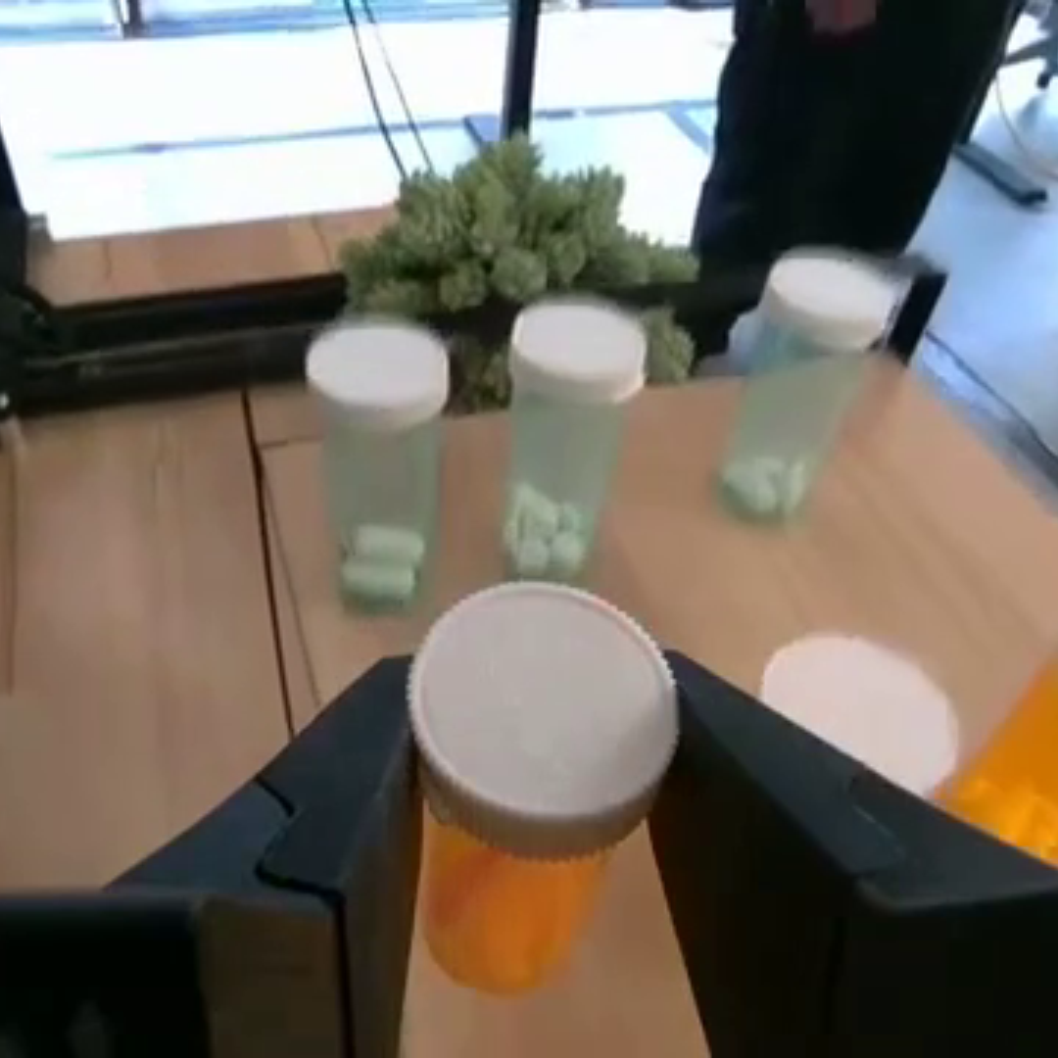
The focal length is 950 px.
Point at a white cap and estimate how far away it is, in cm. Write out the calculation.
Position in the image: (542, 689)
Opposite edges: (543, 586), (543, 856)
Apparent span = 856 − 586 = 270 px
Physical span ≈ 2.6 cm
Distance from the camera = focal length × physical span / apparent span = 950 × 2.6 / 270 = 9.1 cm
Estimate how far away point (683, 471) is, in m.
0.251
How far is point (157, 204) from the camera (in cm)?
241.4
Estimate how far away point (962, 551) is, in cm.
23.5
